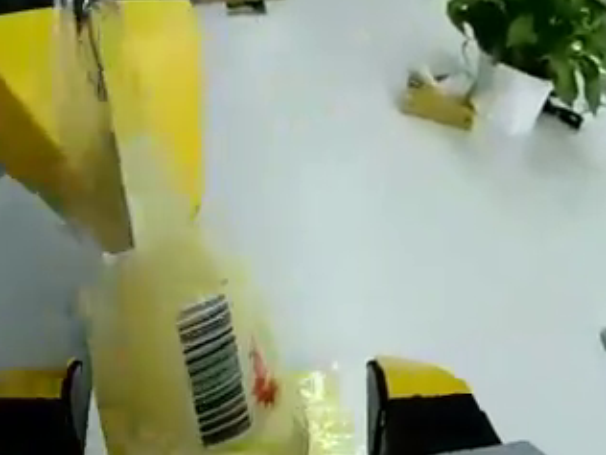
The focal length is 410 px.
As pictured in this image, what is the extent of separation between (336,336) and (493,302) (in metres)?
0.20

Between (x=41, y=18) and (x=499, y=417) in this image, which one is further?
(x=499, y=417)

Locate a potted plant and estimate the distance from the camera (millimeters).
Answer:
(539, 22), 498 millimeters

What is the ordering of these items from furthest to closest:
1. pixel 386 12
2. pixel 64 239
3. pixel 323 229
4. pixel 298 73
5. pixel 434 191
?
1. pixel 386 12
2. pixel 298 73
3. pixel 434 191
4. pixel 323 229
5. pixel 64 239

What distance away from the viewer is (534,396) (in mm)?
359

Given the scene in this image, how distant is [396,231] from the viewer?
1.660 ft

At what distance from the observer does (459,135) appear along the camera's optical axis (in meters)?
0.66

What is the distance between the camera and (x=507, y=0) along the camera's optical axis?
1.680 ft

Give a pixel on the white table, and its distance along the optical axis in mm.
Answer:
(470, 252), 488 mm

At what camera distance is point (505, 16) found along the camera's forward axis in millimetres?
529

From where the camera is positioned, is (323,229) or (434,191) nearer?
(323,229)

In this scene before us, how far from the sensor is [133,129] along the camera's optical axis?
0.169 ft

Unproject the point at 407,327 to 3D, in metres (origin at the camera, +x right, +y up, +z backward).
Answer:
(0.114, -0.107, -0.416)

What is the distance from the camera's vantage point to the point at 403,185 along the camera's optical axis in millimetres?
567

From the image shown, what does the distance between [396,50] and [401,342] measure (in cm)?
74.5

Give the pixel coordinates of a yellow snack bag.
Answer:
(192, 406)

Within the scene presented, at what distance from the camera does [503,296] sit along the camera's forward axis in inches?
17.52

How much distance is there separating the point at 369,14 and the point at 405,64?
1.181 ft

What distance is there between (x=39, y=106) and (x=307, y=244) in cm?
43.8

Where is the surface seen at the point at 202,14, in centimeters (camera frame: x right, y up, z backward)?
(-27.8, 62.6, -104.3)
